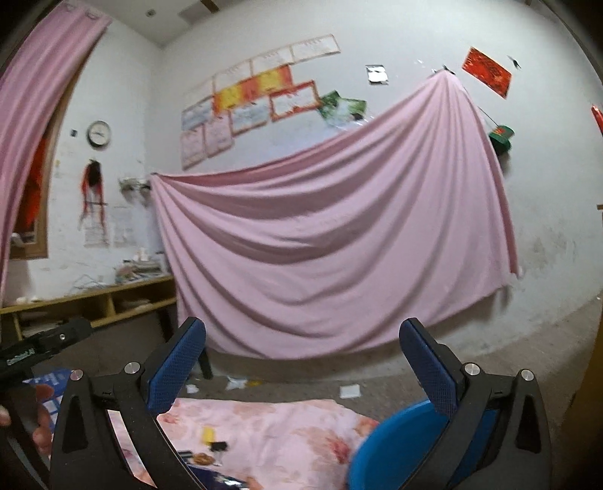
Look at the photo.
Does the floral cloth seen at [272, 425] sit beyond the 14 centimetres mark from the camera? yes
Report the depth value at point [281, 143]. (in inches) 43.3 inches
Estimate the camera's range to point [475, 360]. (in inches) 32.6 inches
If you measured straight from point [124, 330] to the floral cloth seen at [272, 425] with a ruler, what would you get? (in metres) 1.329 metres
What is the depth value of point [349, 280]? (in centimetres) 98.5 centimetres
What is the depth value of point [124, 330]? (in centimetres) 106.5 centimetres
